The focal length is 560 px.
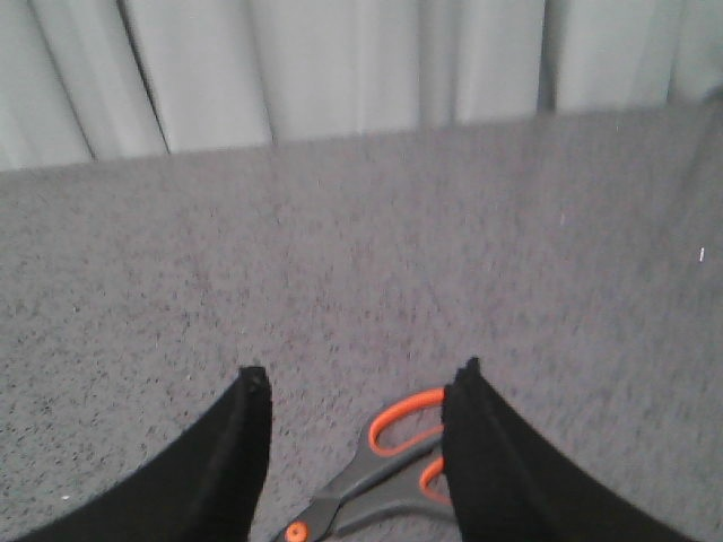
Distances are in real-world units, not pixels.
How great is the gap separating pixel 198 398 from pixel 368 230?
0.613 feet

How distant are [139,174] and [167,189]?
1.66 inches

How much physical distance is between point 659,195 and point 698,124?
0.158m

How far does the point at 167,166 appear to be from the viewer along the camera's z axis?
0.534 m

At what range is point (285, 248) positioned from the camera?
0.434 m

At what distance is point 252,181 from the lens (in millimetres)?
511

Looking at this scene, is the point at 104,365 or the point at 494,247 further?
the point at 494,247

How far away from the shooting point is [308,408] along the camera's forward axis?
32.2cm

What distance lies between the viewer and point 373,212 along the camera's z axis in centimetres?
46.7

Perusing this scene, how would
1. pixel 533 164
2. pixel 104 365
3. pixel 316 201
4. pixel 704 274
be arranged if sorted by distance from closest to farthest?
pixel 104 365
pixel 704 274
pixel 316 201
pixel 533 164

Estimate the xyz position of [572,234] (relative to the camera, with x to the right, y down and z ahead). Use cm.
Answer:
(16.4, -1.1, 43.8)

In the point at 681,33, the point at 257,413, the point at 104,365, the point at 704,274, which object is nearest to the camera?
the point at 257,413

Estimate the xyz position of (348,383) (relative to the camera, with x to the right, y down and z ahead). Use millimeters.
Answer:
(-8, 81, 335)

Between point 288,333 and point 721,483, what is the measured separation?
251 millimetres

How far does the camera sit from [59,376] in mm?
346

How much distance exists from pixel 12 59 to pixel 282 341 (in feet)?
1.155

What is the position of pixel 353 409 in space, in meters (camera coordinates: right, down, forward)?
(-0.005, 0.093, 0.321)

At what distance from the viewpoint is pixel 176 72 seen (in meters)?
0.509

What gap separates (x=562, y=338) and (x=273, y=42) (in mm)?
382

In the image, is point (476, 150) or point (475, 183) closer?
point (475, 183)

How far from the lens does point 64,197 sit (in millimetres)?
497

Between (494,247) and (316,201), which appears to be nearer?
(494,247)

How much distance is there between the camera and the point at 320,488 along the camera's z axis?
287mm
